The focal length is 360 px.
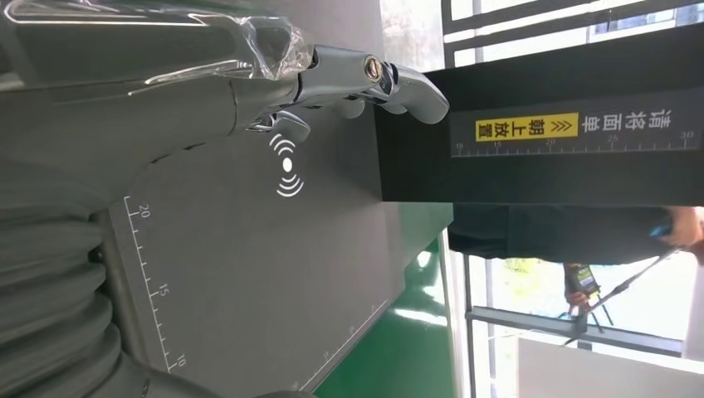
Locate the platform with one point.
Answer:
[248,274]

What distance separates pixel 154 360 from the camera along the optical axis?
7.98 inches

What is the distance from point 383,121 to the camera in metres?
0.414
